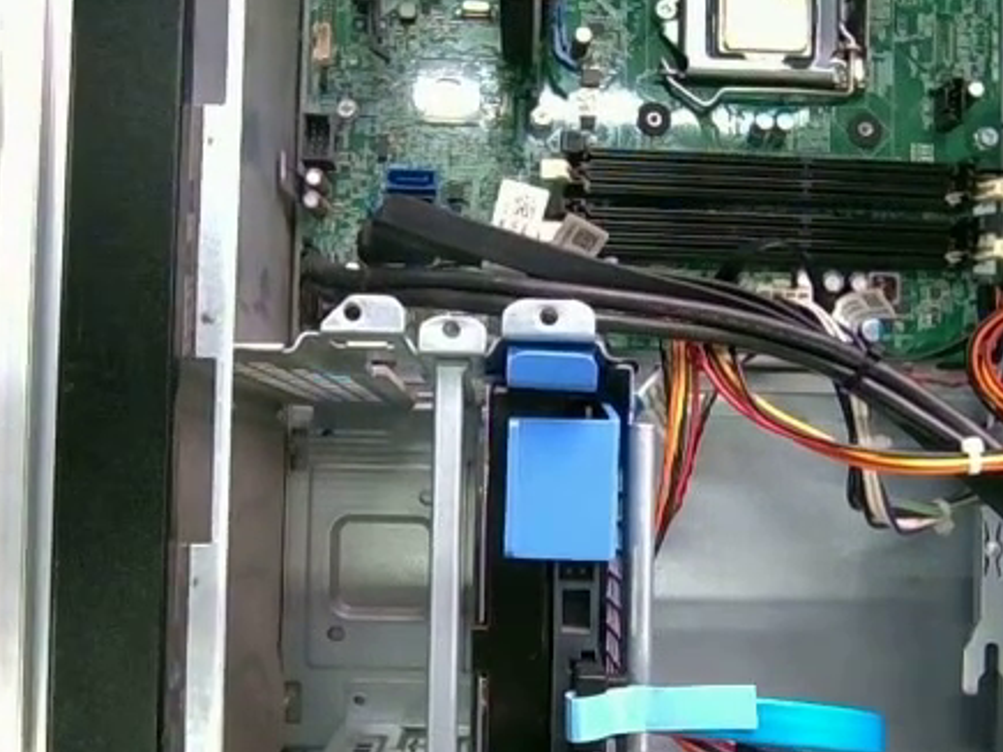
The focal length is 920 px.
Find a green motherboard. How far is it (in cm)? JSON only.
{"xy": [413, 86], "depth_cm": 31.1}
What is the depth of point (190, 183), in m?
0.15
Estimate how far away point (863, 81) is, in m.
0.32
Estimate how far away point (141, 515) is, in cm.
14.9
